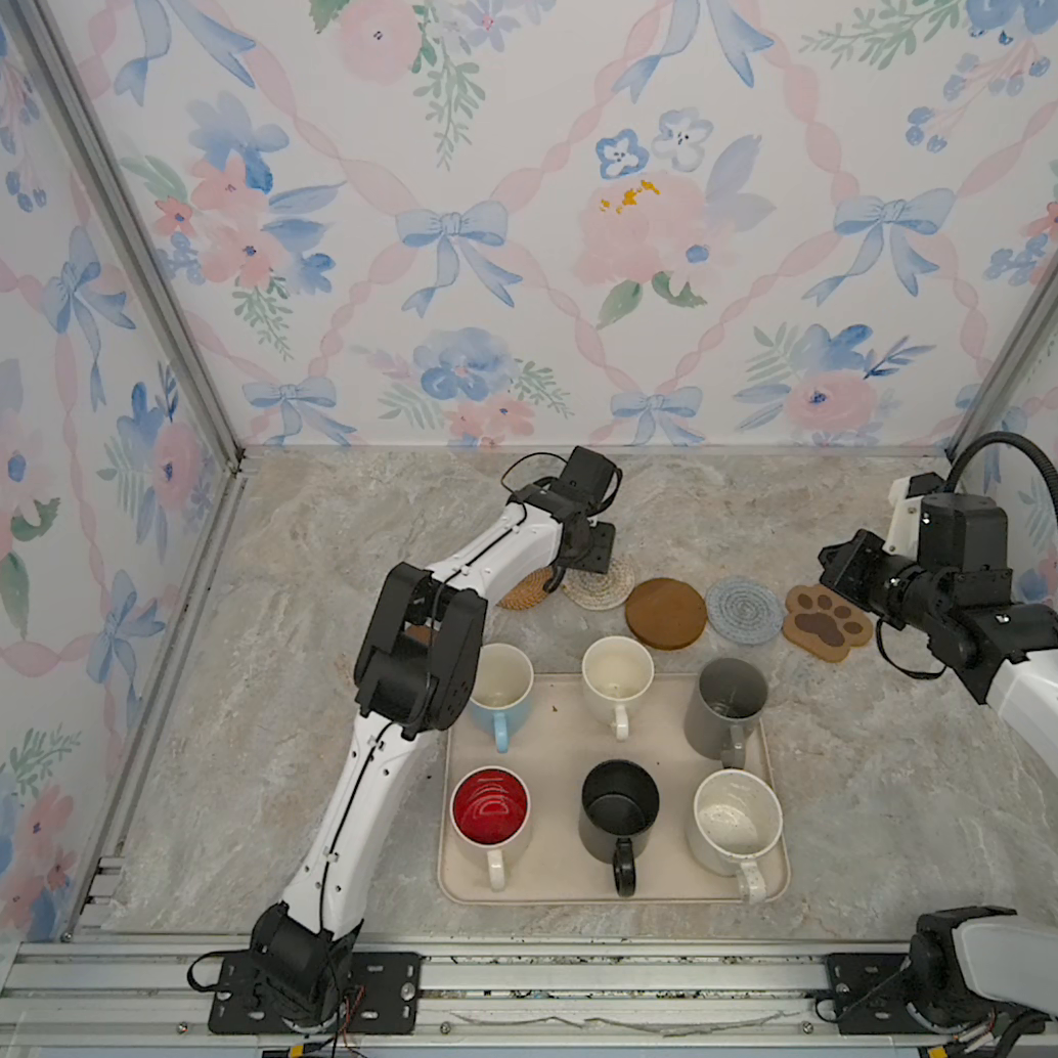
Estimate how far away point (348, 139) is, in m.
0.90
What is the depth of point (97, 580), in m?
0.92
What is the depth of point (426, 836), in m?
0.85
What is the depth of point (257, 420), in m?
1.22
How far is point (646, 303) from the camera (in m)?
1.06
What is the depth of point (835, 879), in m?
0.83
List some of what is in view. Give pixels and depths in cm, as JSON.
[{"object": "red inside mug", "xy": [490, 804], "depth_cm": 84.9}, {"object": "white speckled mug", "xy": [736, 818], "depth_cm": 85.2}, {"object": "beige tray", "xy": [552, 869], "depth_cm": 83.3}, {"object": "black mug", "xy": [617, 810], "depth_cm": 86.0}, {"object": "cream white mug", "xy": [616, 669], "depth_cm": 92.8}, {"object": "brown wooden round coaster", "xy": [665, 613], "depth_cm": 104.2}]
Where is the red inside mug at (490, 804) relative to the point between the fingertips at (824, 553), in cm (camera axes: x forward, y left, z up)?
0.9, 36.7, -28.0
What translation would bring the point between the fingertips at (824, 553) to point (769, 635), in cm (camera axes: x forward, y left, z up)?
17.7, 0.9, -11.5
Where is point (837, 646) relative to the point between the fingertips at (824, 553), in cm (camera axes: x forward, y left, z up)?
16.3, -7.6, -12.7
